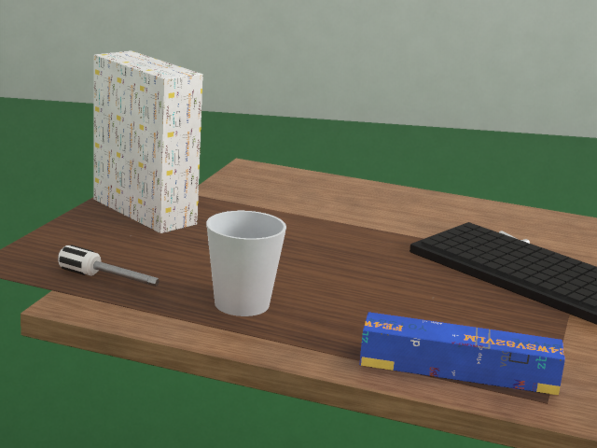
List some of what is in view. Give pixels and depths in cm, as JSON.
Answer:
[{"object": "box", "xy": [463, 353], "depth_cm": 99.1}, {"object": "cup", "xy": [244, 259], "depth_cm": 106.8}]

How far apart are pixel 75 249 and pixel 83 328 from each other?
0.457 feet

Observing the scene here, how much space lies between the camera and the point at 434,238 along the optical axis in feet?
4.313

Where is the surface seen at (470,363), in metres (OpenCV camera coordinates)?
(0.168, 0.136, 0.993)

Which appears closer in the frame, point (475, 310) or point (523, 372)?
point (523, 372)

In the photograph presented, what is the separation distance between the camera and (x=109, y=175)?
4.488ft

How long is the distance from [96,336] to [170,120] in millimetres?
324

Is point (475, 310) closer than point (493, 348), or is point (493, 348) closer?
point (493, 348)

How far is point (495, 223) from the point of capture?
4.714 ft

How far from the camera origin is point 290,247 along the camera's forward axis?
129.5 centimetres

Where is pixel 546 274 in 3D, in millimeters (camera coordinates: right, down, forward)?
(299, 61, 1230)

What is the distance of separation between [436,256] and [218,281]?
0.318m

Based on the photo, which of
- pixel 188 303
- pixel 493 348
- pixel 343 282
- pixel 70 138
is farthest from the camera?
pixel 70 138

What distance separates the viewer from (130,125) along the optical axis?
4.296ft

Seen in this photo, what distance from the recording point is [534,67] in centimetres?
453.1

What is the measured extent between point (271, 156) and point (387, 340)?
3.052 m

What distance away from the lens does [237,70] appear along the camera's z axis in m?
4.534

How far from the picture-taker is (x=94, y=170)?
54.82 inches
